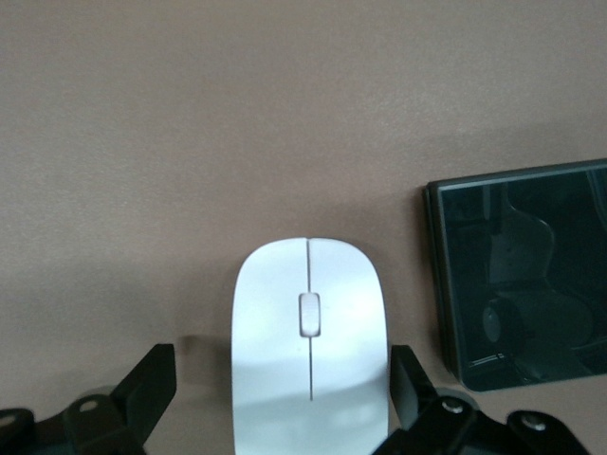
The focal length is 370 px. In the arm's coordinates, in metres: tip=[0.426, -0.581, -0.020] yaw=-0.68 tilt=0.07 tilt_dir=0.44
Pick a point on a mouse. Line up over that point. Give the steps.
Mouse: pixel (308, 341)
Going straight down, the gripper lands at: (283, 370)
Error right in the picture ~ 0.010 m
Error up in the picture ~ 0.025 m
Picture right, in the arm's axes = (cos(yaw), sin(yaw)) = (cos(-0.68), sin(-0.68)) = (0.778, -0.629)
Picture up, in the arm's axes = (-sin(yaw), cos(yaw)) = (0.629, 0.778)
Move = error right * picture right + error up * picture up = 0.010 * (0.778, -0.629) + 0.025 * (0.629, 0.778) = (0.024, 0.013) m
Goal = tip + move = (0.426, -0.581) + (0.024, 0.013) = (0.450, -0.568) m
Length of the move = sqrt(0.024**2 + 0.013**2) = 0.027 m
Already lined up (within 0.02 m)? 0.027 >= 0.02, so no
